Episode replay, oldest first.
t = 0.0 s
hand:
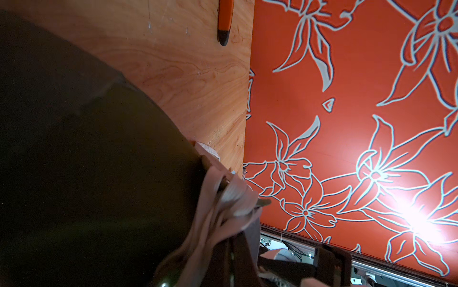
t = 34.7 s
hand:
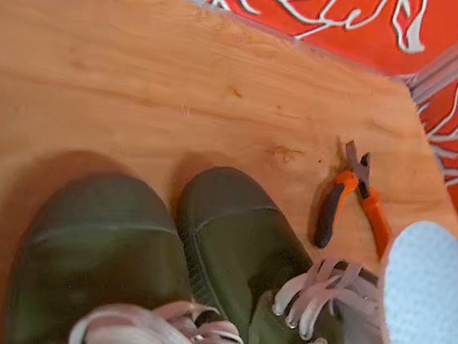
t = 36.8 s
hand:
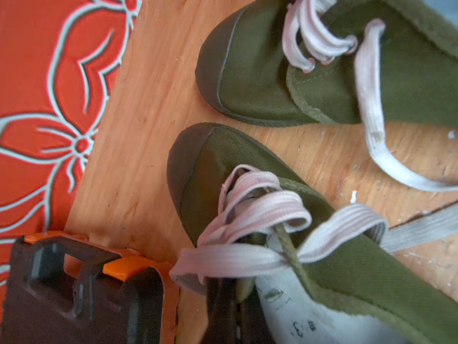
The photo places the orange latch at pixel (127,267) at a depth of 19 cm.
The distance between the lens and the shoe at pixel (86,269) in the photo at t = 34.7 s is 24 cm.
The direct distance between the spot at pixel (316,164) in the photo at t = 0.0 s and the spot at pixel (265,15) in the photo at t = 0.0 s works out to 50 cm.
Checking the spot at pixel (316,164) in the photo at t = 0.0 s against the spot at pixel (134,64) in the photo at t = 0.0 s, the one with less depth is the spot at pixel (134,64) in the photo at t = 0.0 s.
